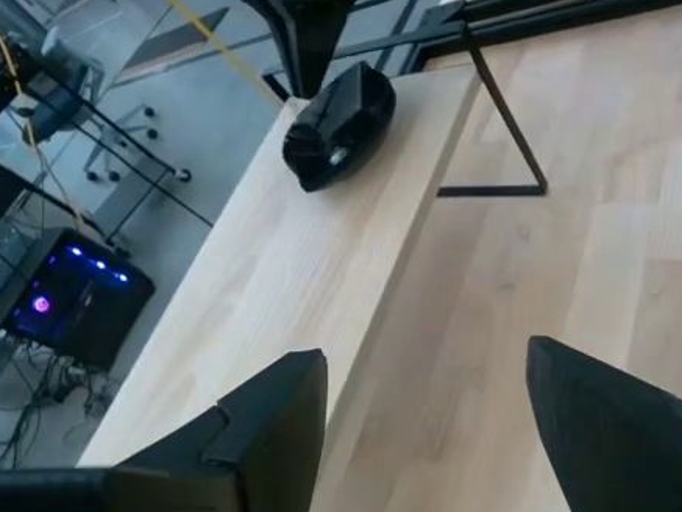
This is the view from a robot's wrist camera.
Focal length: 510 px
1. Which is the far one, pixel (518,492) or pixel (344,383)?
pixel (518,492)
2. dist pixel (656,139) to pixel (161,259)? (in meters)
2.49
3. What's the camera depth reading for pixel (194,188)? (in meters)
2.75
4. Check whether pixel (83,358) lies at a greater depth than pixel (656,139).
Yes.
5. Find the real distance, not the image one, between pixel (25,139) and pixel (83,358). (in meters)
1.29
